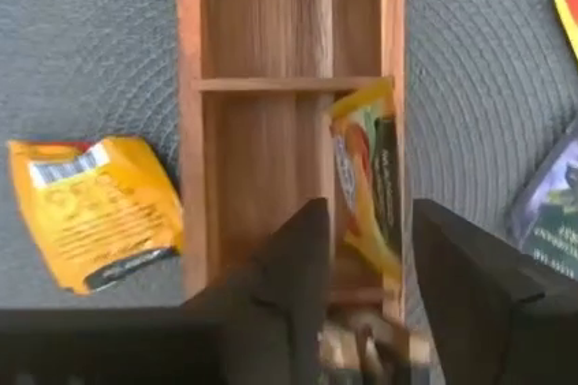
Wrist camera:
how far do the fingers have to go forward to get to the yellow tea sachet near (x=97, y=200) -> 67 millimeters
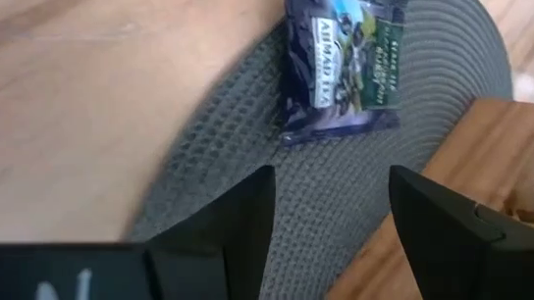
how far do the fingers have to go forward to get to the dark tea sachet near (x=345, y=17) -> 34 millimeters
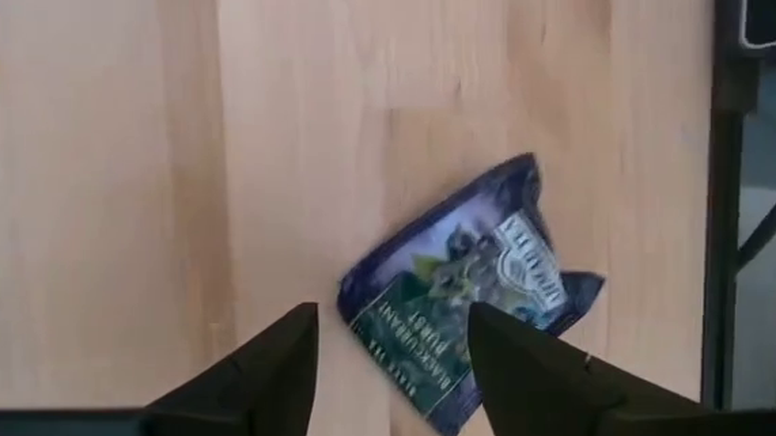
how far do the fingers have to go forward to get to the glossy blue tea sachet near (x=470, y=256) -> 30 millimeters
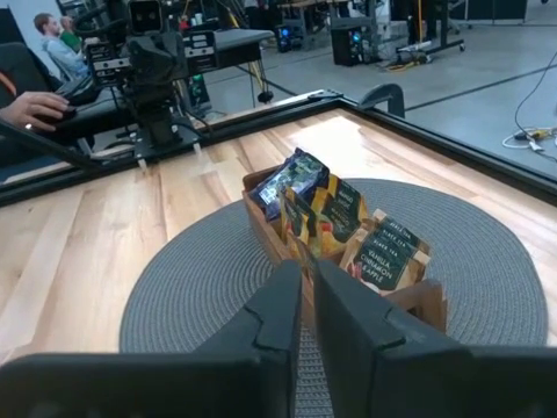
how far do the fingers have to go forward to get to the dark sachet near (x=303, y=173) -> 265 millimeters
